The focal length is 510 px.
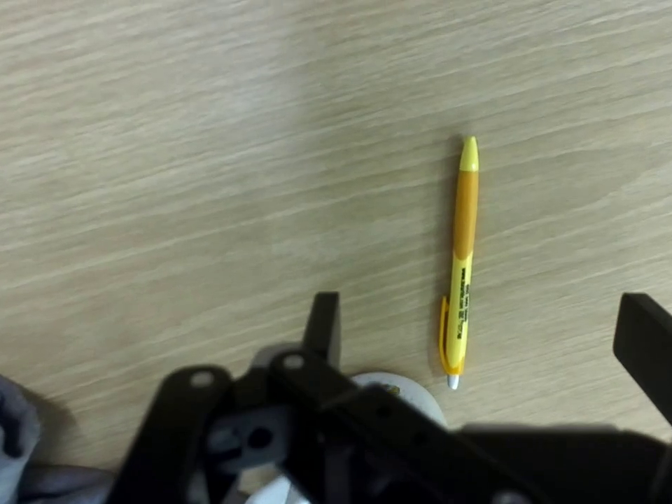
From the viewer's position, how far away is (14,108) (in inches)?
9.42

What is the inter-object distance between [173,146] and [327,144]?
2.76 inches

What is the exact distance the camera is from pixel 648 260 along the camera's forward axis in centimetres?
26.1

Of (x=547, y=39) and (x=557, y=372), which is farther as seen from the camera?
(x=557, y=372)

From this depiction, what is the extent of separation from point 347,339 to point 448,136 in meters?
0.119

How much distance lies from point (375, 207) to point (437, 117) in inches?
2.04

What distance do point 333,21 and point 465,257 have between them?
125mm

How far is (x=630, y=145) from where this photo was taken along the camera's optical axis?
0.784 ft

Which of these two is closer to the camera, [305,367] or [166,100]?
[305,367]

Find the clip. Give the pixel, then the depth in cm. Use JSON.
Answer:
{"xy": [442, 334], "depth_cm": 27.2}

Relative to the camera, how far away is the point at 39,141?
24.4 cm

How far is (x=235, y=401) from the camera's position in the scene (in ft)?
0.367

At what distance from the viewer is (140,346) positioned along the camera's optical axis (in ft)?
0.927

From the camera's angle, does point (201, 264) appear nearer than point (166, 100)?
No

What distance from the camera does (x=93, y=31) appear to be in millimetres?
227

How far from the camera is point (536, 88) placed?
0.755 feet

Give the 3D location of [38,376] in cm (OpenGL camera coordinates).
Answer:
(-15.9, -6.7, -29.1)

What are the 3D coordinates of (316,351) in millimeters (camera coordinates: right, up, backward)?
(-5, -24, -126)
